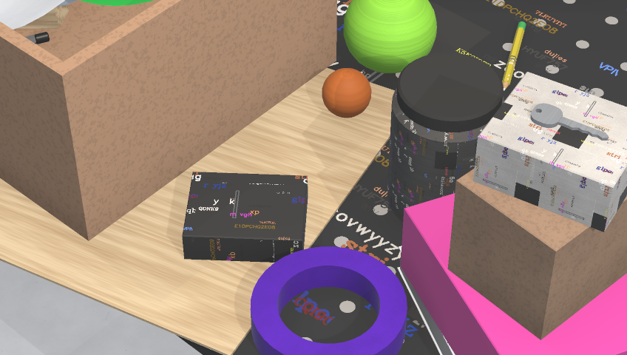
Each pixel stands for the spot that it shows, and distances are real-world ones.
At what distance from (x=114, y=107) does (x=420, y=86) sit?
0.757 feet

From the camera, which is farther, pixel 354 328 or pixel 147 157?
pixel 147 157

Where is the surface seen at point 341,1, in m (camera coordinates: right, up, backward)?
(0.026, 0.168, -1.356)

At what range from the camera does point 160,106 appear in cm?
111.4

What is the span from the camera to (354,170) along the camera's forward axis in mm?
1184

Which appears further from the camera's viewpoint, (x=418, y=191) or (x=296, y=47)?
(x=296, y=47)

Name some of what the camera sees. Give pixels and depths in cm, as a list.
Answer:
- pencil (513, 55): 128.6 cm

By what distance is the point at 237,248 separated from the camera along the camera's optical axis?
1.10 meters

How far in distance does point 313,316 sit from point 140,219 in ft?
0.56

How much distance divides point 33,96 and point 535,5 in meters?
0.52

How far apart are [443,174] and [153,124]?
0.23 metres

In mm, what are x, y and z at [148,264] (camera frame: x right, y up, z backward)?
(-128, -68, -1108)

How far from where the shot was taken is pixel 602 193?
0.87 meters

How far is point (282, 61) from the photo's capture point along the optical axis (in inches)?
48.01

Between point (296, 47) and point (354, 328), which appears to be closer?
point (354, 328)

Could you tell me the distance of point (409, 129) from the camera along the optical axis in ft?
3.50

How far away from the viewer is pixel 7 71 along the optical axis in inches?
41.88

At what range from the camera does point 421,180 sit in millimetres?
1091
